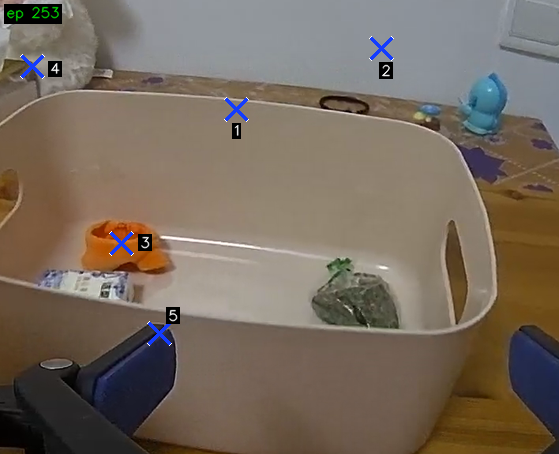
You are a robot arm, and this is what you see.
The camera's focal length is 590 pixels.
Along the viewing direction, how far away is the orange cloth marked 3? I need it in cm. 40.5
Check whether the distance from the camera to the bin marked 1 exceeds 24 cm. Yes.
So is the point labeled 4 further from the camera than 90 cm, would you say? No.
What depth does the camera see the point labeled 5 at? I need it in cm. 12.4
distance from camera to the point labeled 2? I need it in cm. 70.3
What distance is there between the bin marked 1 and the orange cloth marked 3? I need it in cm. 12.3
